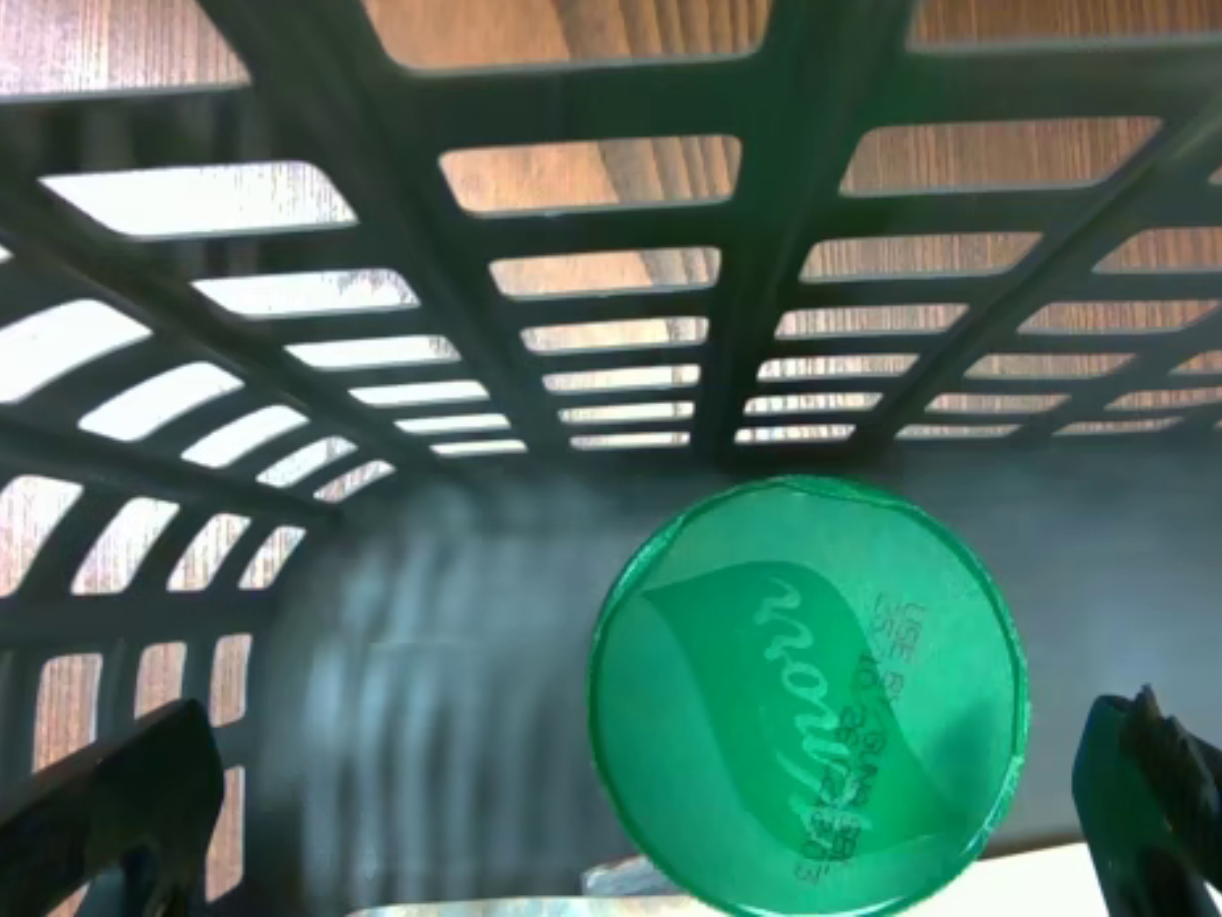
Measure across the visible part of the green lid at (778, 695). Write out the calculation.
Actual span: about 6.4 cm
Edges: (591, 695), (1025, 695)
Apparent span = 1025 - 591 = 434 px
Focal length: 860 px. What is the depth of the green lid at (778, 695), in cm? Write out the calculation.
Distance = focal length * actual span / apparent span = 860 * 6.4 / 434 = 12.7 cm
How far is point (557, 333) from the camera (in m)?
0.12
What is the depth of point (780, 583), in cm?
12.7
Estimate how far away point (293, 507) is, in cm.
18.1
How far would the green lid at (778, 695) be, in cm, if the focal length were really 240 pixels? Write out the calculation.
Distance = focal length * actual span / apparent span = 240 * 6.4 / 434 = 3.5 cm
